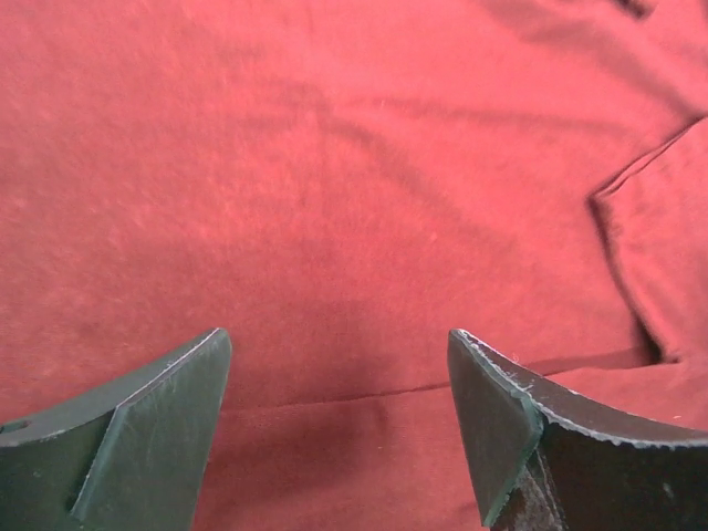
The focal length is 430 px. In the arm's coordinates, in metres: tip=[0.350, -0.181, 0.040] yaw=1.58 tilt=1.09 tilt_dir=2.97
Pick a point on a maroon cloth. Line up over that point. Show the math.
Maroon cloth: at (340, 181)
Spot straight below the gripper: (315, 344)
Gap right in the image ≈ 0.010 m
Gap up in the image ≈ 0.072 m
Image right, in the arm's axes = (cos(yaw), sin(yaw)) = (cos(1.58), sin(1.58)) = (-0.009, 1.000)
Image up, in the arm's axes = (-sin(yaw), cos(yaw)) = (-1.000, -0.009)
Move = gap right × image right + gap up × image up = 0.010 × (-0.009, 1.000) + 0.072 × (-1.000, -0.009) = (-0.072, 0.009) m
Target = tip + move = (0.350, -0.181) + (-0.072, 0.009) = (0.278, -0.172) m
Length of the move = √((-0.072)² + 0.009²) = 0.073 m
Already lined up (within 0.02 m)? 0.073 ≥ 0.02, so no
